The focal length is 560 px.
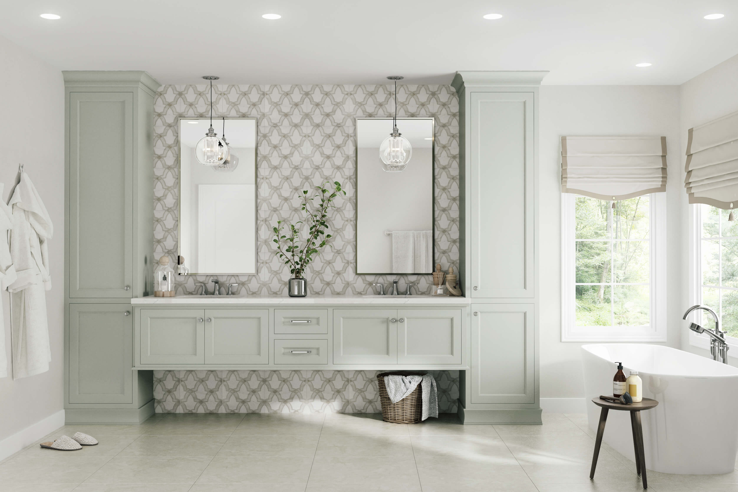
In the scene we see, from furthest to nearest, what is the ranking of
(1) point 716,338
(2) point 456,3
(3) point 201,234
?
(3) point 201,234
(1) point 716,338
(2) point 456,3

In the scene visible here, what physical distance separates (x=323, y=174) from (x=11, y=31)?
7.33 ft

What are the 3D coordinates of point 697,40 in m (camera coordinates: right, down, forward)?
(2.06, -1.29, 3.50)

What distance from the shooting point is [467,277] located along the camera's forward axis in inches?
164

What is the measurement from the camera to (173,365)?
408 centimetres

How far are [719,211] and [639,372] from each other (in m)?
1.71

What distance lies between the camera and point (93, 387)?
412cm

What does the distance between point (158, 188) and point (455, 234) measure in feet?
7.91

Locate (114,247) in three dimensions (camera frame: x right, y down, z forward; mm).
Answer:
(-1897, 10, 4156)

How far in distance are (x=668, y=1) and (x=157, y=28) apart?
2853mm

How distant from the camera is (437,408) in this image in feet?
13.9

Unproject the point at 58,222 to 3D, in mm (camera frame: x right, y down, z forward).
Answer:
(-2255, -173, 4043)

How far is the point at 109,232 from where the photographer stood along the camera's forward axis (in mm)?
4152

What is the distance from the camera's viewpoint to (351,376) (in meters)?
4.47

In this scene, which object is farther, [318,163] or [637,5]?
[318,163]

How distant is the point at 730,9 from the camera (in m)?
3.04

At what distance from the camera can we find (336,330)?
161 inches

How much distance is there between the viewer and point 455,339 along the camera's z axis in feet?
13.4

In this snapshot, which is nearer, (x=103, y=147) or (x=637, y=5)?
(x=637, y=5)

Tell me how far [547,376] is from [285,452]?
221 cm

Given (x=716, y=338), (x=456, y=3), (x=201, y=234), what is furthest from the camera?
(x=201, y=234)

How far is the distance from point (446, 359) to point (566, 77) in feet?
7.69

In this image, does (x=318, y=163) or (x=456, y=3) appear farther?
(x=318, y=163)
